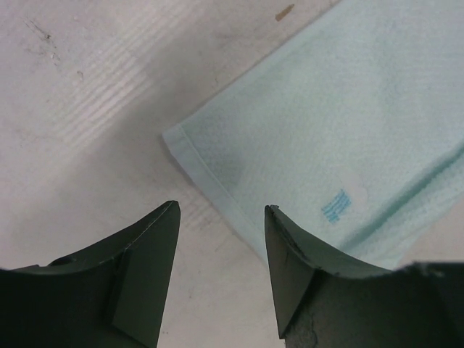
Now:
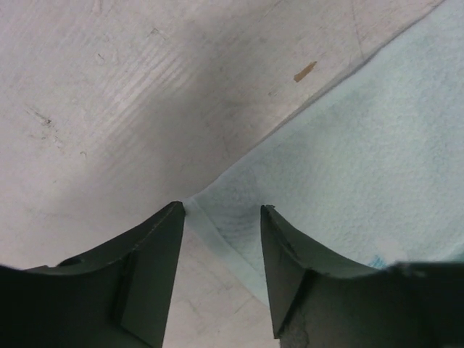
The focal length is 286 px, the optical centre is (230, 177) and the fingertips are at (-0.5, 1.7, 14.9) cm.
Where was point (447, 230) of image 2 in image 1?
[398, 168]
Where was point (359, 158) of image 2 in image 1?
[327, 94]
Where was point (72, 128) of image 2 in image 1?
[71, 46]
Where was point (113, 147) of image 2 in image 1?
[110, 68]
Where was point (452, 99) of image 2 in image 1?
[398, 44]
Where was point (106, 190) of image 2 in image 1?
[99, 113]
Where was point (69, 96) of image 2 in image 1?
[72, 13]
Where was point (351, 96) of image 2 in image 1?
[319, 36]
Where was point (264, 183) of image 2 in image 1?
[246, 113]
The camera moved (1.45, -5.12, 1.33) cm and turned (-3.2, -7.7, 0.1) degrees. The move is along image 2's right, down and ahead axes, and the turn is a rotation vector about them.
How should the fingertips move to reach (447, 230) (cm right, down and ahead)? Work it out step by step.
Match in image 1: (398, 168)
Lens distortion: small
Without the rotation = (398, 168) rotated by (3.2, 7.7, -0.1) degrees = (455, 150)
Shift in y = 150 − 230 = -80 px
Pixels from centre = 150 − 177 = -27 px
Depth = (focal length × move down − pixels from centre × move ahead) / shift = (286 × (-5.12) − (-27) × 1.33) / (-80) = (-1464.32 − (-35.91)) / (-80) = -1428.41 / (-80) = 17.9 cm
Right of the camera ≈ 13.8 cm
Down from the camera ≈ 3.4 cm
From the fingertips = (right, down, depth) − fingertips = (13.8, 3.4, 17.9) − (-0.5, 1.7, 14.9) = (14.3, 1.7, 3.0) cm
If I closed now, would that point be between the fingertips? no
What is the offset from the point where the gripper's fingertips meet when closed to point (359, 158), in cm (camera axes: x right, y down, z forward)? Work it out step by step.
Match in image 1: (327, 94)
Lens distortion: small
Without the rotation = (327, 94) rotated by (3.2, 7.7, -0.1) degrees = (374, 71)
Shift in y = 71 − 158 = -87 px
Pixels from centre = 71 − 177 = -106 px
Depth = (focal length × move down − pixels from centre × move ahead) / shift = (286 × (-5.12) − (-106) × 1.33) / (-87) = (-1464.32 − (-140.98)) / (-87) = -1323.34 / (-87) = 15.2 cm
Right of the camera = (x − centre x) × depth / focal length = (359 − 230) × 15.2 / 286 = 6.9 cm
Down from the camera = (y − centre y) × depth / focal length = (158 − 177) × 15.2 / 286 = -1.0 cm
From the fingertips = (right, down, depth) − fingertips = (6.9, -1.0, 15.2) − (-0.5, 1.7, 14.9) = (7.4, -2.7, 0.3) cm
If I closed now, would that point be between the fingertips? no
